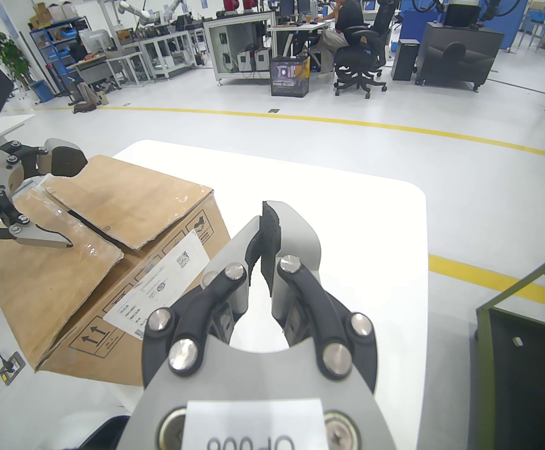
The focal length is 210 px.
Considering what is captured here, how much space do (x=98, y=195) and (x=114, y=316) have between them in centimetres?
18.5

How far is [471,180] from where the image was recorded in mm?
1337

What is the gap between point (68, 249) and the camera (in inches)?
8.64

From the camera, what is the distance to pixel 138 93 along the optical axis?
346.5cm

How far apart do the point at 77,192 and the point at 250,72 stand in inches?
132.25

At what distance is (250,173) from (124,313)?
1.435 feet

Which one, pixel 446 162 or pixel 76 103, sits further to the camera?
pixel 76 103

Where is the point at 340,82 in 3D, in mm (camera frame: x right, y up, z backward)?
(969, 1779, -2726)

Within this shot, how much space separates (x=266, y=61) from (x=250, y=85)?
0.413 meters

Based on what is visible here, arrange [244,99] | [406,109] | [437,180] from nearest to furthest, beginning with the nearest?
1. [437,180]
2. [406,109]
3. [244,99]

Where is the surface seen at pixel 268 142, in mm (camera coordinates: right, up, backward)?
(-7, 669, -1910)

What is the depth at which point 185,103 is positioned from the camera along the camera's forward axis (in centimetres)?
285.2

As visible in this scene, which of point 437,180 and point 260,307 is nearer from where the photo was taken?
point 260,307

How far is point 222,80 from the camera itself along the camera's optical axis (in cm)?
343.2

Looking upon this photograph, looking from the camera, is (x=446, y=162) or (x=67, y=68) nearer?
(x=446, y=162)

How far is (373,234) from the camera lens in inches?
15.63

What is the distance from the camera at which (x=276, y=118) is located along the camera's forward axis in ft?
7.368

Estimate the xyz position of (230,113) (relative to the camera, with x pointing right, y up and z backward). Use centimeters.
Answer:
(-47.2, 121.6, -245.9)

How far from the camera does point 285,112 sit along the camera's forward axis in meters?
2.312

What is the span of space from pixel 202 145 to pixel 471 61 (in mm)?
3309

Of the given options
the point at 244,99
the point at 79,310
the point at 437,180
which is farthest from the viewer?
the point at 244,99

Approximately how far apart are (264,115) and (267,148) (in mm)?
710

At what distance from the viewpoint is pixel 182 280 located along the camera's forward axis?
271 millimetres
